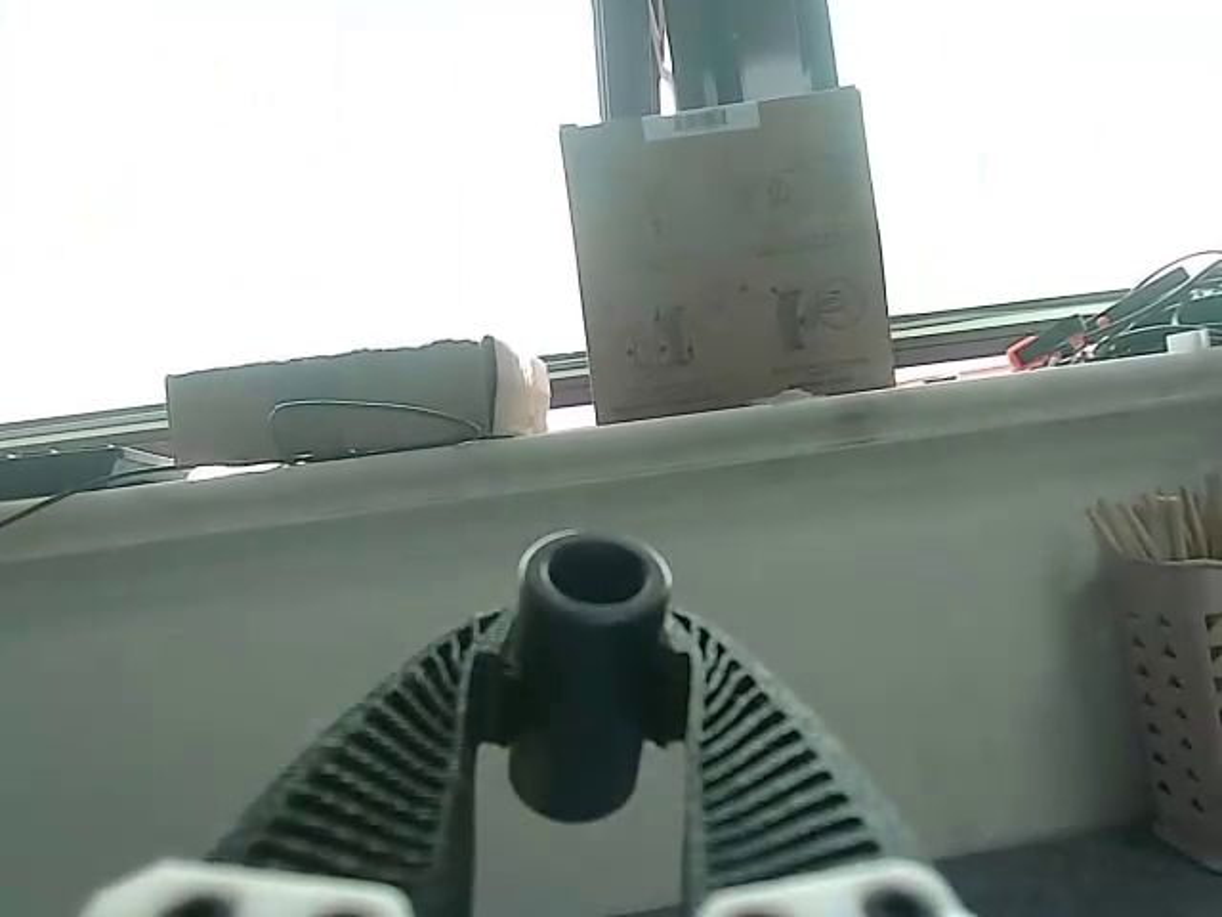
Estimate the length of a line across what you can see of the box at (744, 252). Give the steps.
True span ≈ 18.2 cm
Edges: (579, 274), (877, 235)
Span in the image = √((877 - 579)² + (274 - 235)²) = 301 px
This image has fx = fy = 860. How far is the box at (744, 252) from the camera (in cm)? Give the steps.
Depth = focal length × true span / span in the image = 860 × 18.2 / 301 = 52.0 cm
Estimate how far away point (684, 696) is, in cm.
10.9
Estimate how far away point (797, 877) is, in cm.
7.6
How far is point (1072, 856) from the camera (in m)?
0.466
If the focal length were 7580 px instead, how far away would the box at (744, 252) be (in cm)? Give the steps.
Depth = focal length × true span / span in the image = 7580 × 18.2 / 301 = 458.3 cm
